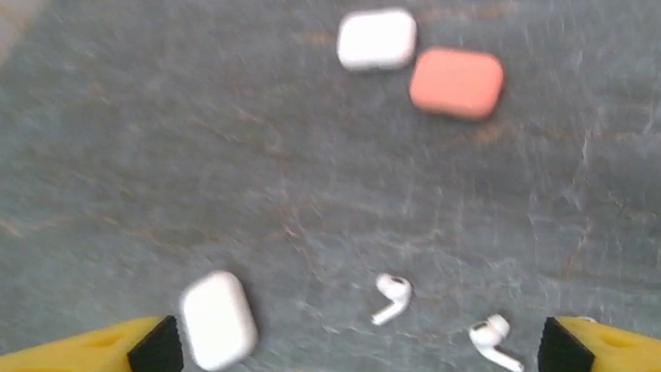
> Were the shut white case at (219,321) exchanged with an item placed at the very middle of the picture, in which direction, left or right, would the item be carried?
1) right 2) left
2
> If a crop mistakenly cut the part of the shut white case at (219,321) out of the photo, which half was kept, right or left?
1) left 2) right
2
> Would a person facing the camera need to reach to their left to get the coral case at (457,82)?
1) no 2) yes
2
